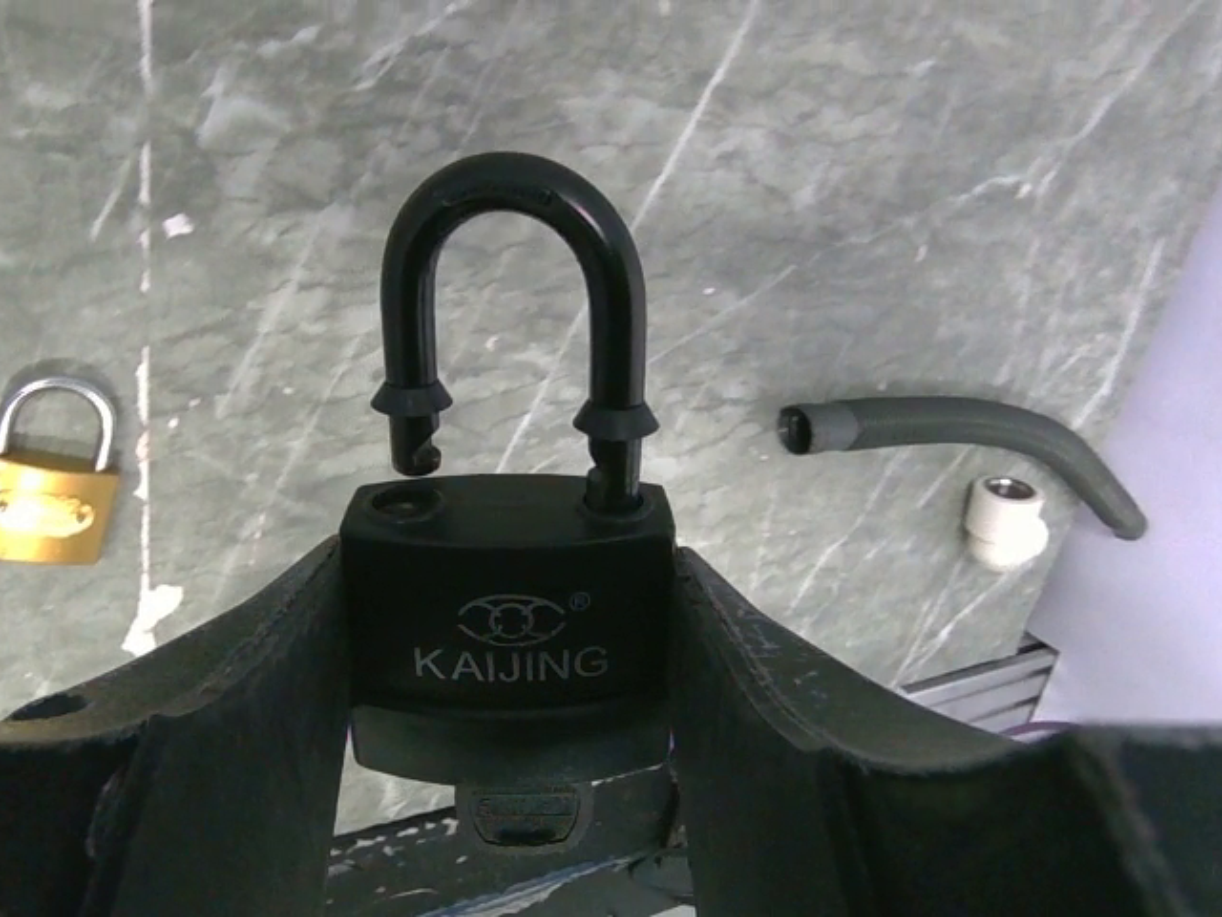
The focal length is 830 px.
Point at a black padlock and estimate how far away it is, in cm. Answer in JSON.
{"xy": [506, 568], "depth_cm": 12.3}
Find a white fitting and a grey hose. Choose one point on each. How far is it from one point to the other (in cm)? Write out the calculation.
White fitting: pixel (1009, 535), depth ≈ 48.6 cm
Grey hose: pixel (856, 425), depth ≈ 38.8 cm
Offset across the image ≈ 14.2 cm
Depth offset = 48.6 − 38.8 = 9.8 cm
Total distance = √(offset across the image² + depth offset²) = √(14.2² + 9.8²) = 17.3 cm
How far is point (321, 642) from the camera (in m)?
0.11
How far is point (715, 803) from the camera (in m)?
0.10
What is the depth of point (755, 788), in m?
0.08
